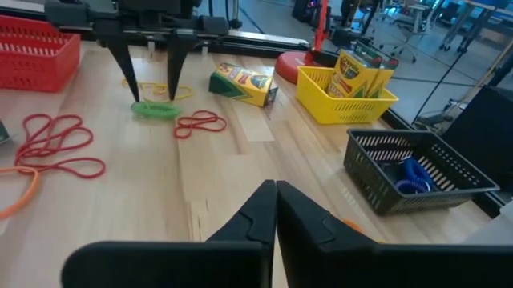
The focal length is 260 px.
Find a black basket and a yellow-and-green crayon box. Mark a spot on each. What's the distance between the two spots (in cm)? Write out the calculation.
Black basket: pixel (378, 147), depth ≈ 36.2 cm
Yellow-and-green crayon box: pixel (239, 83), depth ≈ 42.5 cm
Offset in the image plane ≈ 22.5 cm
Depth offset = 42.5 - 36.2 = 6.3 cm
Straight-line distance = sqrt(offset in the image plane^2 + depth offset^2) = sqrt(22.5^2 + 6.3^2) = 23.4 cm
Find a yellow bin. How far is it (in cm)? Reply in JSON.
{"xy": [332, 110], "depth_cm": 41.3}
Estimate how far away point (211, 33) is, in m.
0.31
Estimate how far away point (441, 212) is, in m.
0.33
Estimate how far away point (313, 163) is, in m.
0.35
